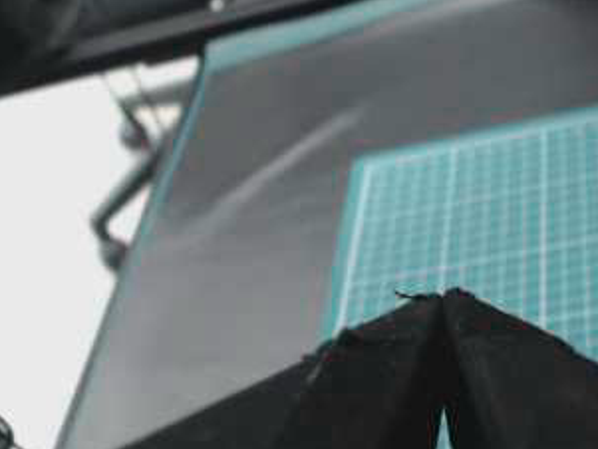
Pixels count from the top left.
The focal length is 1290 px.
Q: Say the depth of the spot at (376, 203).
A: 64.9 centimeters or so.
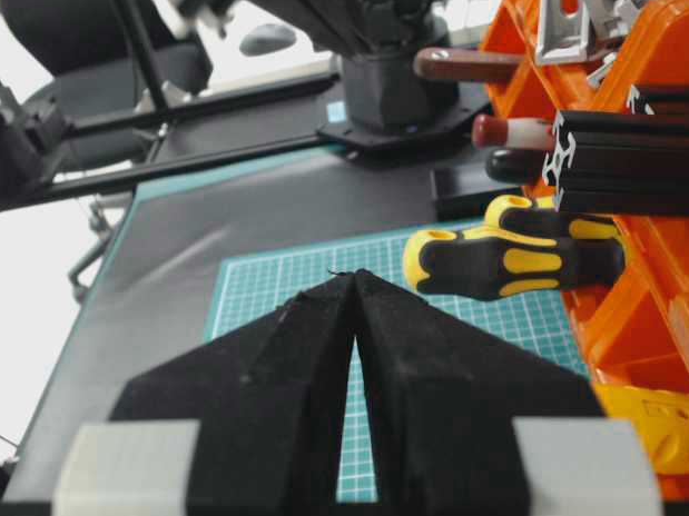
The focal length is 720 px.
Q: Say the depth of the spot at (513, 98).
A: 43.1 centimeters or so.
